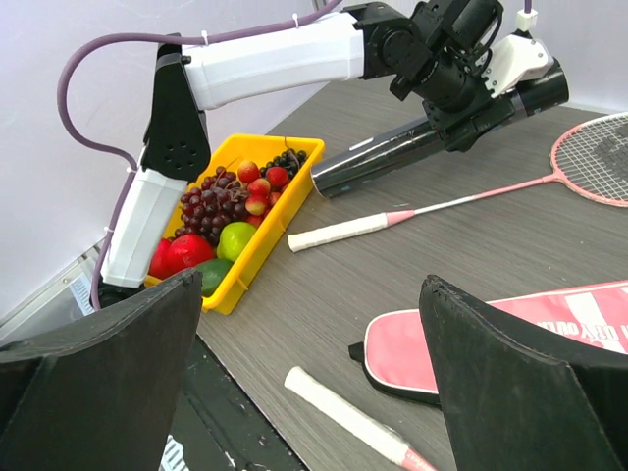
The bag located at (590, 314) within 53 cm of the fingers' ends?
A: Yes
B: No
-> A
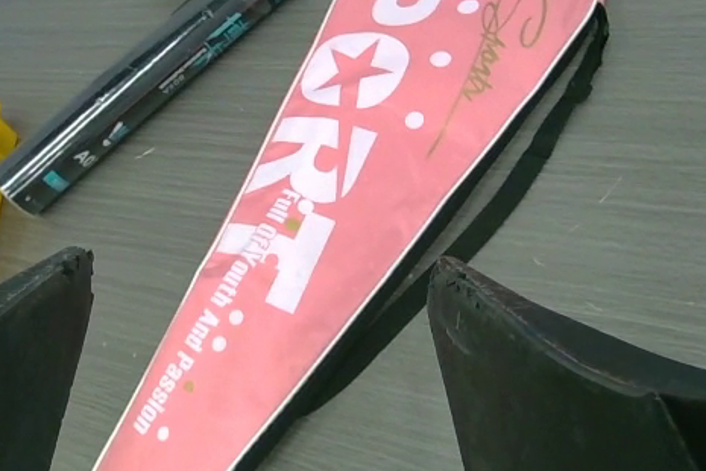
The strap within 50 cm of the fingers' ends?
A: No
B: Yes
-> B
